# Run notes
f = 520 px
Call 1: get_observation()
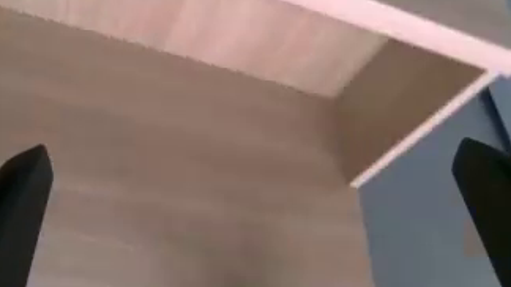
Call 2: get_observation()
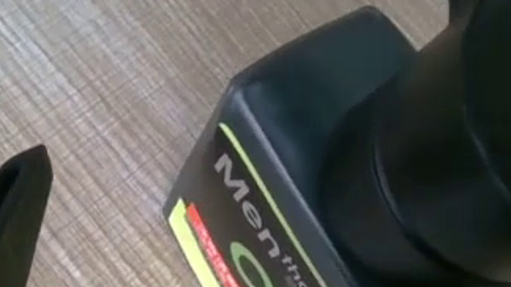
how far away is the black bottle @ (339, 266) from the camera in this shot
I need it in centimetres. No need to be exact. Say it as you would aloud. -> nine centimetres
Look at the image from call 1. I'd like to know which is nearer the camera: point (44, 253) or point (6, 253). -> point (6, 253)
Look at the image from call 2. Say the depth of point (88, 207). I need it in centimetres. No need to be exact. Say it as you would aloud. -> seventeen centimetres
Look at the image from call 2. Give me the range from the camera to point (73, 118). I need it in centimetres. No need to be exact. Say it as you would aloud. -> eighteen centimetres
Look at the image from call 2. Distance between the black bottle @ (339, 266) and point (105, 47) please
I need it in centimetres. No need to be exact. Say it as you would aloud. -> thirteen centimetres
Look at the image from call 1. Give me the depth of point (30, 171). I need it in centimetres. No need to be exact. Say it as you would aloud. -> eleven centimetres
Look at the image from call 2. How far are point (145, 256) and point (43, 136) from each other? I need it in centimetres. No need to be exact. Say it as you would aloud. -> five centimetres
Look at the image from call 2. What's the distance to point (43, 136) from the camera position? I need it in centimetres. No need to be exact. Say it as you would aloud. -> seventeen centimetres
